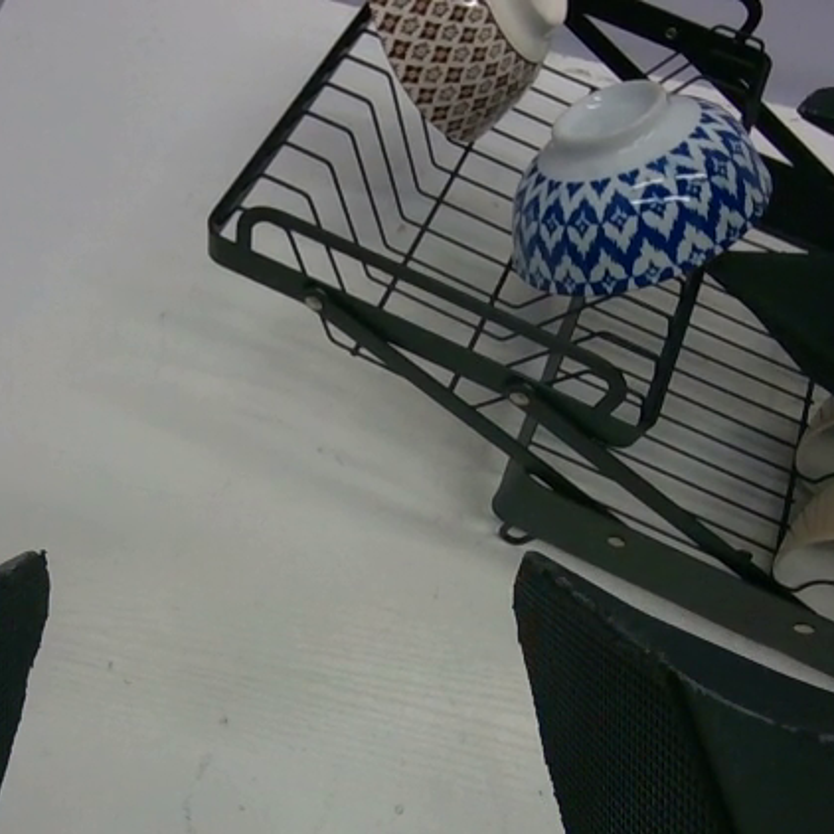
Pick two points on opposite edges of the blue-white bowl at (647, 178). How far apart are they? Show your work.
Physical size ≈ 8.8 cm
Edges: (581, 102), (669, 277)
Apparent size = √((669 - 581)² + (277 - 102)²) = 196 px
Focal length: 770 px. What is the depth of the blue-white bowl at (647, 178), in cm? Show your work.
Distance = focal length × physical size / apparent size = 770 × 8.8 / 196 = 34.6 cm
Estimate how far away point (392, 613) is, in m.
0.40
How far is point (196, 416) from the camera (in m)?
0.43
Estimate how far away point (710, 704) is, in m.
0.08
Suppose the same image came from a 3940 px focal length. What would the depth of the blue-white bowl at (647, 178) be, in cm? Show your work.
Distance = focal length × physical size / apparent size = 3940 × 8.8 / 196 = 176.9 cm
